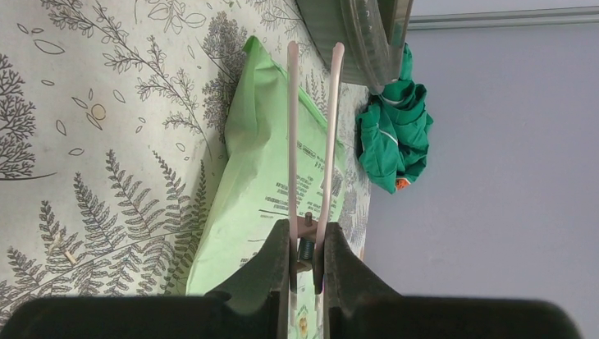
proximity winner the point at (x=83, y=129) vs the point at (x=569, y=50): The point at (x=83, y=129)
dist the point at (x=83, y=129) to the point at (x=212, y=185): 10 cm
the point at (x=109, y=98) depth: 17 cm
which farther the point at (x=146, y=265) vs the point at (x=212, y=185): The point at (x=212, y=185)
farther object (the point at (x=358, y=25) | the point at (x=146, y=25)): The point at (x=358, y=25)
